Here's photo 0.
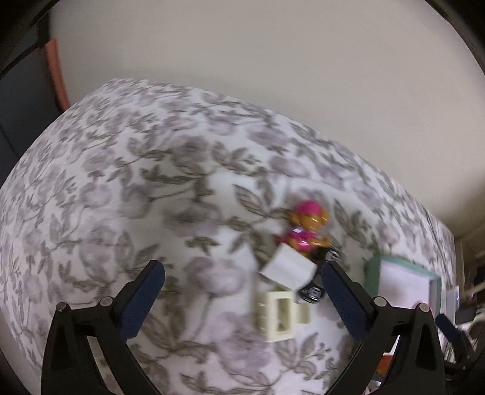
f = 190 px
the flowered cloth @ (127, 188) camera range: 9 in
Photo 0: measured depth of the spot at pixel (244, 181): 10 in
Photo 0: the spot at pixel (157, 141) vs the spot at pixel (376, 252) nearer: The spot at pixel (376, 252)
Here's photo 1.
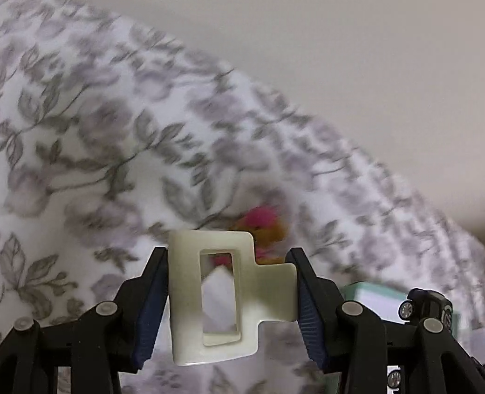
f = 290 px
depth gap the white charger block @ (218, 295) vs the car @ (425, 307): 3 in
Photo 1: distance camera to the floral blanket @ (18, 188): 8 in
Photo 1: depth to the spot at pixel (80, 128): 10 in
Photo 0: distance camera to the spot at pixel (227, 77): 14 in
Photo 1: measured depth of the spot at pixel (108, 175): 10 in
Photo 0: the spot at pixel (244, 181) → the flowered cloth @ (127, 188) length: 7 in
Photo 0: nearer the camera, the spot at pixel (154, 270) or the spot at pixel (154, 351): The spot at pixel (154, 270)
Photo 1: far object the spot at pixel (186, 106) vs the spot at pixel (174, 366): The spot at pixel (186, 106)
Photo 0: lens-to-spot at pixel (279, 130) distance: 13 in
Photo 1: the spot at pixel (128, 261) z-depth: 9 in
